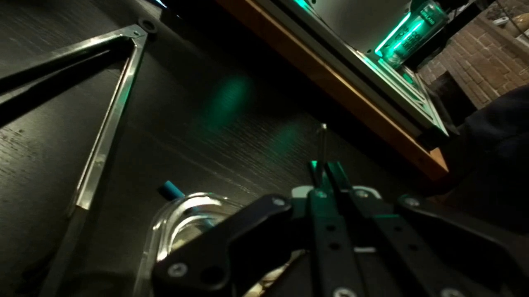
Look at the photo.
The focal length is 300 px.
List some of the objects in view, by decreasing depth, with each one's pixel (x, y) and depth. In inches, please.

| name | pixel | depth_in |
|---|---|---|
| clear glass | [425, 22] | 21.7 |
| wooden board | [432, 163] | 20.5 |
| black rubber ring | [147, 25] | 13.3 |
| folding metal bracket | [133, 37] | 11.7 |
| blue stick | [168, 190] | 9.1 |

